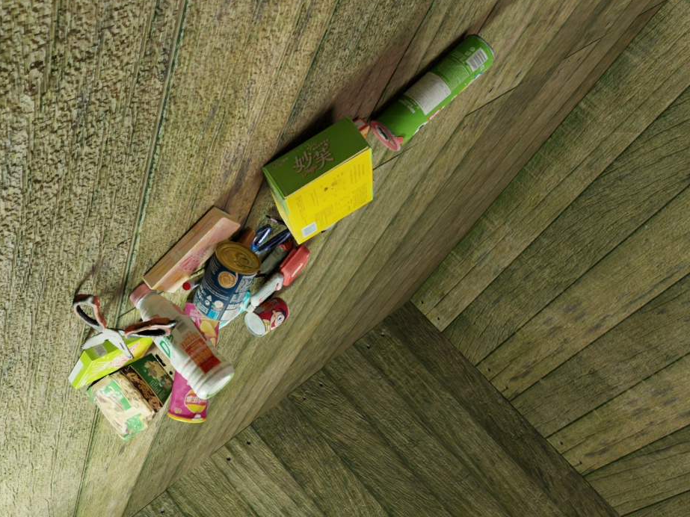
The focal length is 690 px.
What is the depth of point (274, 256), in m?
1.378
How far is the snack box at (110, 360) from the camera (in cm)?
116.9
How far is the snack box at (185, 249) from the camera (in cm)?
105.9
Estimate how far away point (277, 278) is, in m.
1.417
